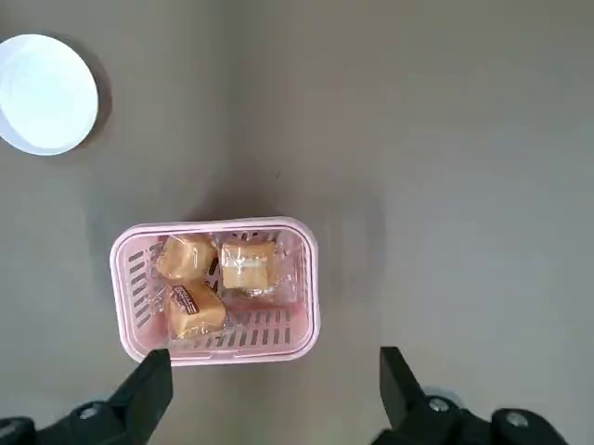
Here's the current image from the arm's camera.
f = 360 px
* **point (245, 418) depth from viewpoint:** 68 cm
* **depth gap point (409, 134) vs point (147, 387):** 48 cm
* **camera-to-point (103, 179) distance:** 61 cm
* **point (515, 62) distance from point (103, 179):** 71 cm
* **viewer distance to point (515, 62):** 58 cm
